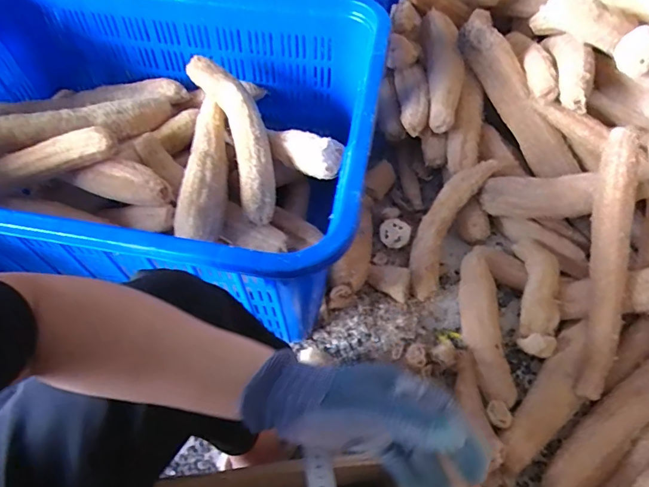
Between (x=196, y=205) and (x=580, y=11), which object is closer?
(x=196, y=205)

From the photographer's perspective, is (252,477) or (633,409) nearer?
(252,477)

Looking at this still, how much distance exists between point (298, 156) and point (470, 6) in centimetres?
68.7

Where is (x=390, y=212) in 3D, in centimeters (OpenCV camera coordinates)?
(14.4, -6.7, 99.8)

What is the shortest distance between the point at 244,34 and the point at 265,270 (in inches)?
23.16

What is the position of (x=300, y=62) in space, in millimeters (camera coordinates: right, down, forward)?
(-47, -363, 920)

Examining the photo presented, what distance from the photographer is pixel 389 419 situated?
0.976 feet

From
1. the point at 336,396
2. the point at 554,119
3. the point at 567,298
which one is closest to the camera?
the point at 336,396

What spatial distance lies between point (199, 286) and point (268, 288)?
198 mm

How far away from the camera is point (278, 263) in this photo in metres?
0.527

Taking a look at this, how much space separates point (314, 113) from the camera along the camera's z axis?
1.034m

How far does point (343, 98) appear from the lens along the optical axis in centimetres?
97.5

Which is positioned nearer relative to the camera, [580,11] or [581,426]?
[581,426]

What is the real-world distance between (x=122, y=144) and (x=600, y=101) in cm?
101.5

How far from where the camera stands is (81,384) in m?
0.351

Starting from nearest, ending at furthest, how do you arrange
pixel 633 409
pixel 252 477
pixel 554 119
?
pixel 252 477 < pixel 633 409 < pixel 554 119

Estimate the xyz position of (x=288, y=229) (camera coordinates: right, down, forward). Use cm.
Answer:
(-6.9, -2.7, 87.7)

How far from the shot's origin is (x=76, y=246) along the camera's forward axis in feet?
1.847

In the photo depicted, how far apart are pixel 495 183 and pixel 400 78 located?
0.338 meters

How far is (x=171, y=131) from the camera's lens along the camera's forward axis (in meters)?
0.928

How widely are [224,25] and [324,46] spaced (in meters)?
0.201

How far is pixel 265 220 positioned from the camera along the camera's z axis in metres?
0.821

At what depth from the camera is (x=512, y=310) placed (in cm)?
93.6
